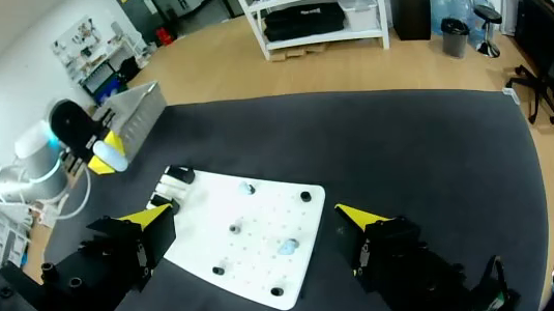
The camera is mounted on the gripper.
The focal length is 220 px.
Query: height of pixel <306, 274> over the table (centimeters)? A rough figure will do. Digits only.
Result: 0
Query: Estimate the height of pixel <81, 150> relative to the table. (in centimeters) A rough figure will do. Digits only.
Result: 16
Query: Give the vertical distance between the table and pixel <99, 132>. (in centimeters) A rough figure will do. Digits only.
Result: 16
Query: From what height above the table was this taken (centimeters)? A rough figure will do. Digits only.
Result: 26
